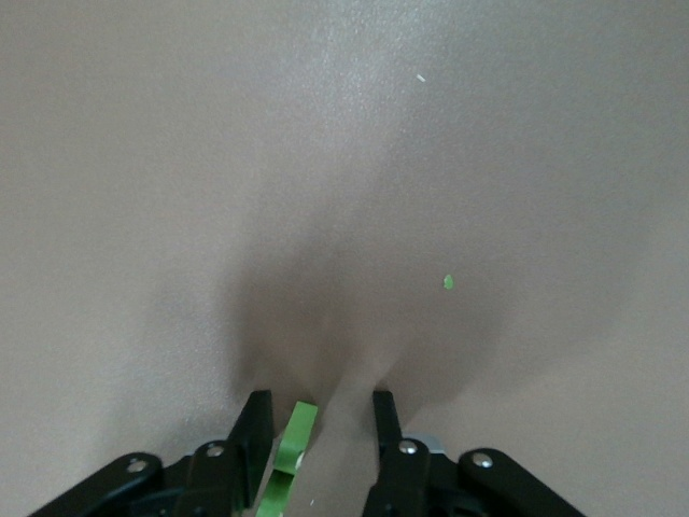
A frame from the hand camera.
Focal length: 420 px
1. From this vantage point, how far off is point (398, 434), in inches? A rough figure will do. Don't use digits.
Five inches
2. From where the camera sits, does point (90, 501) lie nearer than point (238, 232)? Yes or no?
Yes
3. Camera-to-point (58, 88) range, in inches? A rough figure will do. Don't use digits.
Six inches
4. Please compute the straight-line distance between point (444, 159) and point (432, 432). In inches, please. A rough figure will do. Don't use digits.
Four inches
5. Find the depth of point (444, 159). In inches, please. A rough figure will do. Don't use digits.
Six inches
